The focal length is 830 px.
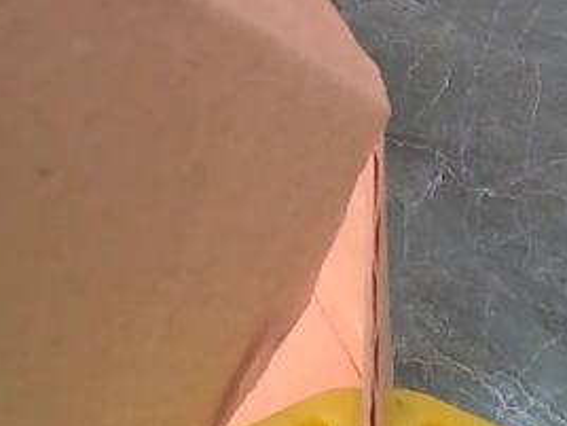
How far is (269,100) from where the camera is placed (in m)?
0.057

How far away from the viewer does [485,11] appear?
22.4cm

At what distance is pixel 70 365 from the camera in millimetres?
55

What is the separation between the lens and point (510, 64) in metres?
0.217

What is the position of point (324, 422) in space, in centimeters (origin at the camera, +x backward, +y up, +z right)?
(-8.6, -2.1, 0.4)

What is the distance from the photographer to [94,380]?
57mm

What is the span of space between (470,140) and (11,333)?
17.6 cm

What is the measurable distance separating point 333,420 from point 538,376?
0.383 ft

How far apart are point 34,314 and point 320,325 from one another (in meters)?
0.143

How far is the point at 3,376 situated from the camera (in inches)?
2.04

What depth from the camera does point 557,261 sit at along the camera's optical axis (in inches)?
7.73

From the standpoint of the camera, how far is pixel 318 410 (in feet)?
0.288

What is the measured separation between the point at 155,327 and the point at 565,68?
0.181 meters

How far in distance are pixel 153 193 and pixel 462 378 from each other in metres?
0.154

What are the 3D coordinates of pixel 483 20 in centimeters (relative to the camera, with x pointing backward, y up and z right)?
(-22.3, 5.4, 5.6)

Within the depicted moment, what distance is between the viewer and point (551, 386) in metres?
0.187

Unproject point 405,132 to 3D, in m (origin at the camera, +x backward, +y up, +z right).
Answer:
(-0.217, 0.021, 0.032)
